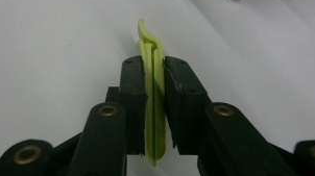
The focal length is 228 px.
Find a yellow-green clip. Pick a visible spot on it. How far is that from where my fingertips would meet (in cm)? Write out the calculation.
Where the fingertips would meet: at (152, 75), depth ≈ 11.2 cm
Yellow-green clip: at (152, 94), depth ≈ 8.8 cm
Forward = object depth - fingertip depth = 8.8 - 11.2 = -2.4 cm
Right of the fingertips ≈ -0.2 cm
Down from the fingertips ≈ 0.6 cm
Straight-line distance = √(forward² + right² + down²) = √((-2.4)² + (-0.2)² + 0.6²) = 2.5 cm
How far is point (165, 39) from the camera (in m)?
0.128
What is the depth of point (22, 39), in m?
0.127
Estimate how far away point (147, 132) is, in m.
0.085
